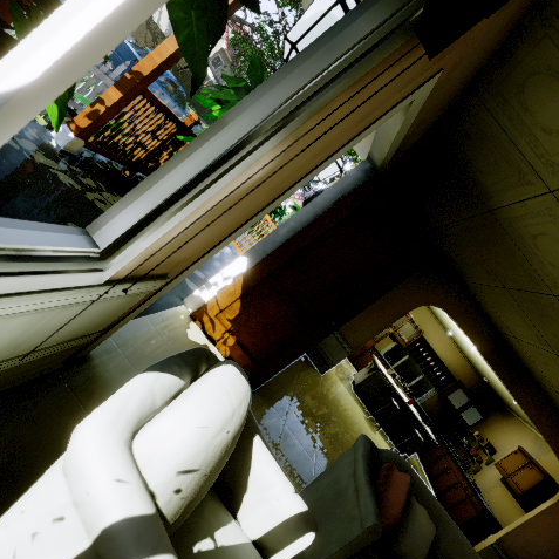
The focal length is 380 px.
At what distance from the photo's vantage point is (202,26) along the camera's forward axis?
115 centimetres

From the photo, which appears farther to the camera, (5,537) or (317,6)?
(317,6)

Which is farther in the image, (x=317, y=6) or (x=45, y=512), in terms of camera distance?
(x=317, y=6)

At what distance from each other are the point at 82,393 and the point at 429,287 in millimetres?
5633

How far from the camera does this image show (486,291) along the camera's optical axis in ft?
16.7

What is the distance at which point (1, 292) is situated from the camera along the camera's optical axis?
0.86m

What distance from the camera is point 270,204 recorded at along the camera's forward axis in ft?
5.78

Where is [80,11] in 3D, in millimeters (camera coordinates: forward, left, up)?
(501, 260, 353)

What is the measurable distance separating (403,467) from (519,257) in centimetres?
229

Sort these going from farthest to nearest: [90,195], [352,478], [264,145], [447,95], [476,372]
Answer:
1. [476,372]
2. [90,195]
3. [352,478]
4. [447,95]
5. [264,145]

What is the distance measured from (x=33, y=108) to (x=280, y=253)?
2.80m

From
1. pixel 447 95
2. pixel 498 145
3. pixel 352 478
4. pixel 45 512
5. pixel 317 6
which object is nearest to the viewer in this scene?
pixel 45 512

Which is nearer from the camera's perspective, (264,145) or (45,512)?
(45,512)

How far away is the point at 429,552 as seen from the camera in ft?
8.50

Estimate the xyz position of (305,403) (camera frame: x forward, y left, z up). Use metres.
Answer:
(4.70, -0.33, -1.55)

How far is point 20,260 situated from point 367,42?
0.99 m

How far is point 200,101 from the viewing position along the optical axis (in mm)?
4357

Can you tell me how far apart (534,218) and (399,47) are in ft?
7.92

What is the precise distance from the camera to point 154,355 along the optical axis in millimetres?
2571

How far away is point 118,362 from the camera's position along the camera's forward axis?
222cm

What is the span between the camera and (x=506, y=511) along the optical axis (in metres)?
7.58

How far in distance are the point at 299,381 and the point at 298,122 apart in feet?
14.6

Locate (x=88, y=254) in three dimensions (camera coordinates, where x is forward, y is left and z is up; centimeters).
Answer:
(106, 52, 7)
